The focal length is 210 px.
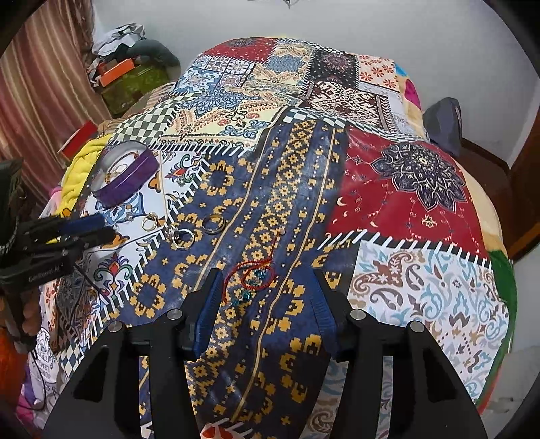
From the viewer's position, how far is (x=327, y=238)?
0.495 feet

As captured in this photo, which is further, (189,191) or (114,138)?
(114,138)

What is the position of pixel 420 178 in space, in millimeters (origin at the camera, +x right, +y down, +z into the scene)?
(142, -40, 146)

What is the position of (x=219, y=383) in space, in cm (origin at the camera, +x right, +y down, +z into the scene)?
(-3.0, 11.0, 11.0)

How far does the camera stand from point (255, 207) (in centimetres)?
20.3

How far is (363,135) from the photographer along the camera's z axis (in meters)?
0.210

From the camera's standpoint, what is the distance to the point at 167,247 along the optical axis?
18.3cm

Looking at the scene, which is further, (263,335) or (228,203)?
(228,203)

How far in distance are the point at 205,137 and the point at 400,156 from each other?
0.741ft

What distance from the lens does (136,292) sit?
158 millimetres

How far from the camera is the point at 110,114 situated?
1279mm

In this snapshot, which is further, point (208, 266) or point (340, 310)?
point (208, 266)

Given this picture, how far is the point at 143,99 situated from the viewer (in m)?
0.901

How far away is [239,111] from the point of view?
0.252 meters

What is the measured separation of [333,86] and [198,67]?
16.18 inches

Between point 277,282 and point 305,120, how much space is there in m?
0.207

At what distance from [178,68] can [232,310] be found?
1.908 meters
